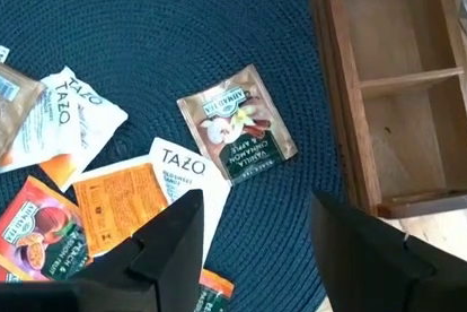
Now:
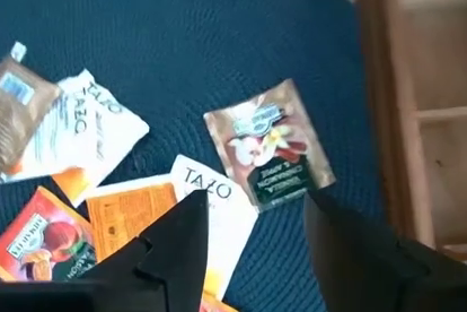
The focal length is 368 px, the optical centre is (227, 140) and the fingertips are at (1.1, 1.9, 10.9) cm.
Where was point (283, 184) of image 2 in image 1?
[252, 158]
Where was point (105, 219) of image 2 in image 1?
[91, 200]
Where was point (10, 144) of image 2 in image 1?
[0, 138]
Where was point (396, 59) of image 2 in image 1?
[339, 37]
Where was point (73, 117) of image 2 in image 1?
[57, 109]
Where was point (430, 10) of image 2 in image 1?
out of view
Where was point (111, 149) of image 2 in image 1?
[93, 137]
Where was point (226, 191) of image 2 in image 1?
[200, 167]
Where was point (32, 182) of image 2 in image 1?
[21, 172]
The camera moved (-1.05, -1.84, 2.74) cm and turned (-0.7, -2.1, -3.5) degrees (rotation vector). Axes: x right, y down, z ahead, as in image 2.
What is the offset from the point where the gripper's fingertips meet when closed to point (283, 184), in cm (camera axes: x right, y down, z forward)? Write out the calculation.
Same point in image 1: (252, 158)
Lens distortion: small
Without the rotation = (252, 158) rotated by (0.7, 2.1, 3.5) degrees = (265, 155)
Disparity in y = 155 - 184 = -29 px
Pixels from centre = 155 - 140 = 15 px
Depth = (focal length * move down - pixels from centre * move ahead) / disparity = (368 * (-1.84) - 15 * 2.74) / (-29) = (-677.12 - 41.1) / (-29) = -718.22 / (-29) = 24.8 cm
Right of the camera = (x - centre x) * depth / focal length = (283 - 227) * 24.8 / 368 = 3.8 cm
Down from the camera = (y - centre y) * depth / focal length = (184 - 140) * 24.8 / 368 = 3.0 cm
Offset = (right, down, depth) - fingertips = (3.8, 3.0, 24.8) - (1.1, 1.9, 10.9) = (2.7, 1.1, 13.9) cm
Would the fingertips close on that exact spot? no
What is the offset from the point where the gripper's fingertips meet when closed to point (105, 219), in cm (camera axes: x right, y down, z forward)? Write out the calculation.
Same point in image 1: (91, 200)
Lens distortion: small
Without the rotation = (91, 200) rotated by (0.7, 2.1, 3.5) degrees = (103, 187)
Disparity in y = 187 - 219 = -32 px
Pixels from centre = 187 - 140 = 47 px
Depth = (focal length * move down - pixels from centre * move ahead) / disparity = (368 * (-1.84) - 47 * 2.74) / (-32) = (-677.12 - 128.78) / (-32) = -805.9 / (-32) = 25.2 cm
Right of the camera = (x - centre x) * depth / focal length = (105 - 227) * 25.2 / 368 = -8.4 cm
Down from the camera = (y - centre y) * depth / focal length = (219 - 140) * 25.2 / 368 = 5.4 cm
Offset = (right, down, depth) - fingertips = (-8.4, 5.4, 25.2) - (1.1, 1.9, 10.9) = (-9.5, 3.5, 14.3) cm
Would the fingertips close on that exact spot? no
